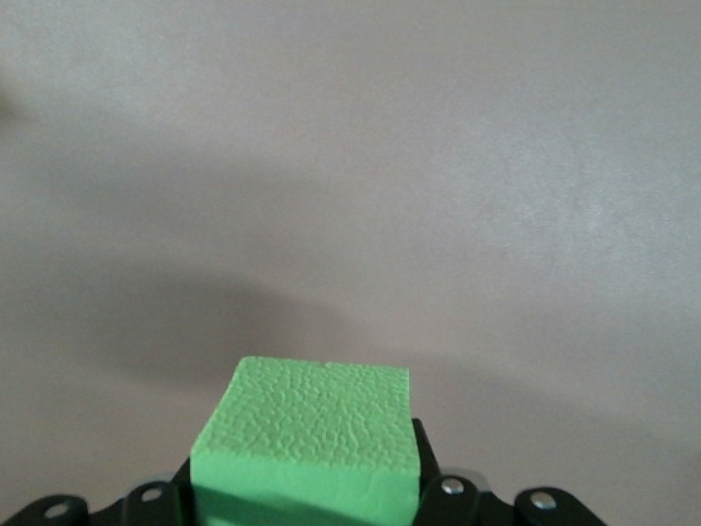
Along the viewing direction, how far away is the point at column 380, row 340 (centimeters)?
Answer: 28.4 cm
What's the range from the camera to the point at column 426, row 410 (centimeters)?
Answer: 29.0 cm
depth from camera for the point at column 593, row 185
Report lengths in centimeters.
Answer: 26.7 cm
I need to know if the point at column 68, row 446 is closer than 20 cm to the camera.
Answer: no
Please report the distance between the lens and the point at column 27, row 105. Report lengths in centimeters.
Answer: 26.8 cm
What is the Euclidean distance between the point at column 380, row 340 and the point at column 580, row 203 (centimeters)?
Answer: 13.6 cm
